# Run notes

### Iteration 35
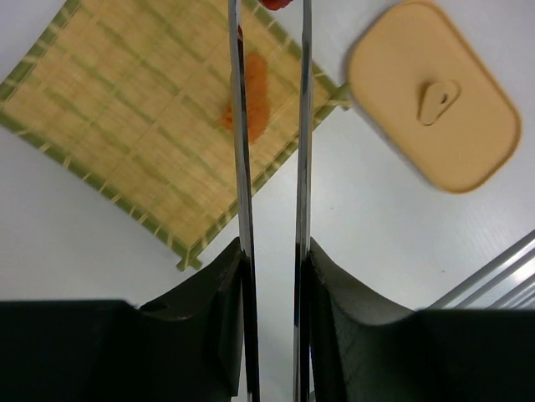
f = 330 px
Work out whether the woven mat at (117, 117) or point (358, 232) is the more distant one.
Point (358, 232)


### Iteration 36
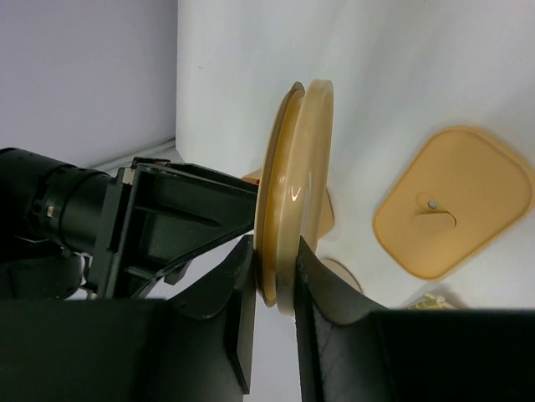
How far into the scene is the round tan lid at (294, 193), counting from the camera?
Approximately 11.3 cm

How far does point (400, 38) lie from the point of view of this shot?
Approximately 29.6 cm

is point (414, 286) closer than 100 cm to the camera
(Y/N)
Y

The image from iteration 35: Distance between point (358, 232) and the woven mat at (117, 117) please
Approximately 25.3 cm


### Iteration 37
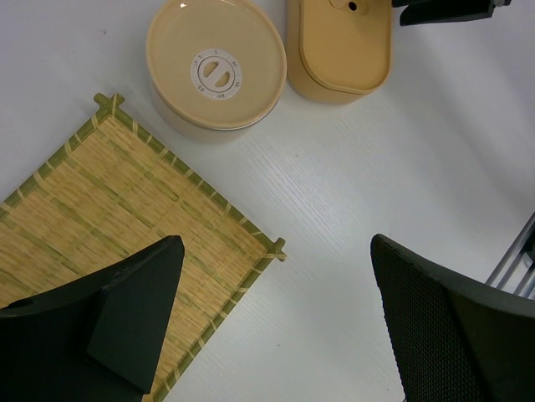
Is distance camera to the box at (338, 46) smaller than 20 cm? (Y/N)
N


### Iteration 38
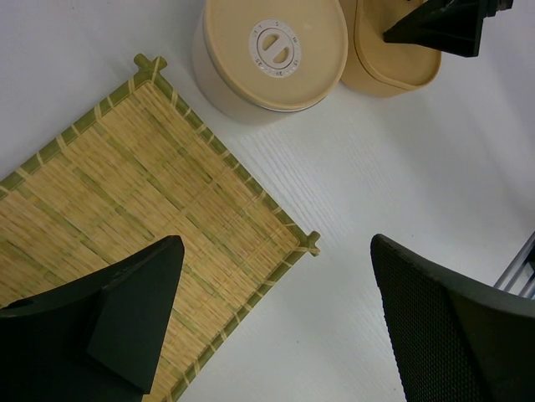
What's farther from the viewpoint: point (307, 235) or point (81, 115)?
Point (307, 235)


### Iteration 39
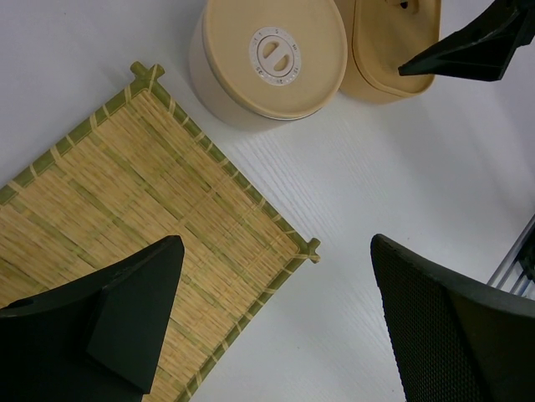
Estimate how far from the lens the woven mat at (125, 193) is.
Approximately 25.4 cm

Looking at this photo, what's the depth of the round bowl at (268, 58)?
Approximately 23.7 cm

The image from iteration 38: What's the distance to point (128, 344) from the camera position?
Approximately 9.9 cm

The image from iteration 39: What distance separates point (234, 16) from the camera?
Approximately 22.2 cm


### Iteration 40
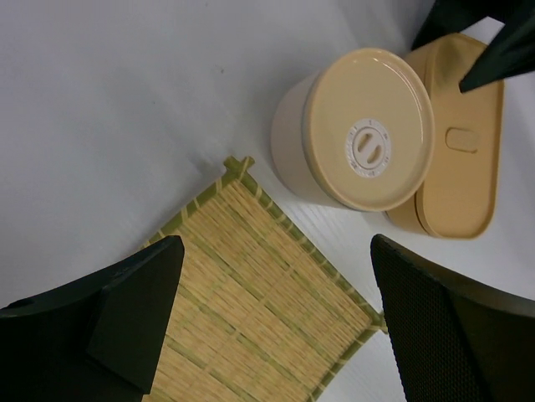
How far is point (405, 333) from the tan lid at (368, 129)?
Approximately 15.9 cm

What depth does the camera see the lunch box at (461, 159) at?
Approximately 30.4 cm

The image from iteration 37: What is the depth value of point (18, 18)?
Approximately 28.1 cm

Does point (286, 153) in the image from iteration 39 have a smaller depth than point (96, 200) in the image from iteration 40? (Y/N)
N

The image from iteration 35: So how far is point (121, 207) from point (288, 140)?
Approximately 16.4 cm

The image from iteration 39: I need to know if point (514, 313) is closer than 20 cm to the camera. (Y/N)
Y

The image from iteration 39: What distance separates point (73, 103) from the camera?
Approximately 24.1 cm

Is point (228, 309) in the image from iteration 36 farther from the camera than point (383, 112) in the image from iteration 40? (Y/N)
N

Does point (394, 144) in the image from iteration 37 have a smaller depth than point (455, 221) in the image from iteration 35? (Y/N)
N

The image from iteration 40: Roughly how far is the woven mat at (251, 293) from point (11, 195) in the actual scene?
Approximately 17.9 cm

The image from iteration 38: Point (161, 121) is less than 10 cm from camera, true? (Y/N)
N

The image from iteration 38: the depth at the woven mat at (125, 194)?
Approximately 26.0 cm

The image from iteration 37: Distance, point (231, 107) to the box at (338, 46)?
Approximately 14.0 cm

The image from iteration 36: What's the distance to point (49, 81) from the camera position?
Approximately 60.2 cm

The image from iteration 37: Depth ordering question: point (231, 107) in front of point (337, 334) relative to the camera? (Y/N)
Y

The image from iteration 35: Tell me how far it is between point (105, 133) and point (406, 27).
Approximately 27.7 cm

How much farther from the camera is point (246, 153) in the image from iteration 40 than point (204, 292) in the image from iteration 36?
18.1 cm

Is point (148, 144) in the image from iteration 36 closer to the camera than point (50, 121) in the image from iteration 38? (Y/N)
N

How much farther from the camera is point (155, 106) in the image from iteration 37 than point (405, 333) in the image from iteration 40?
20.4 cm

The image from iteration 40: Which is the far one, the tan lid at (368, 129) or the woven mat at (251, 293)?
The woven mat

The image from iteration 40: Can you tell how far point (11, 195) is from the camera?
Approximately 20.3 cm

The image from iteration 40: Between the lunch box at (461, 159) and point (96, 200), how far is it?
Approximately 31.2 cm

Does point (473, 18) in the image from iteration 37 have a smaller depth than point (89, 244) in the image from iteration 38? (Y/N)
N

